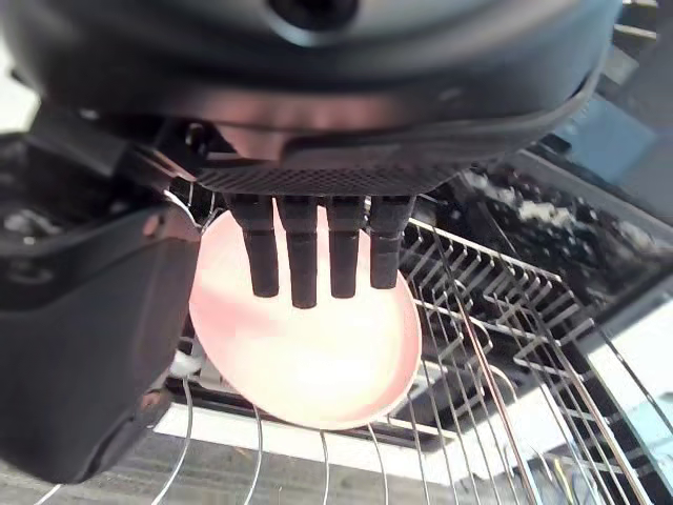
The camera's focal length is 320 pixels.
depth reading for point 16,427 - 59mm
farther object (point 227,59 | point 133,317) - point 133,317
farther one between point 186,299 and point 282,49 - point 186,299
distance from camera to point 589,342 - 378mm
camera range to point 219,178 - 75mm
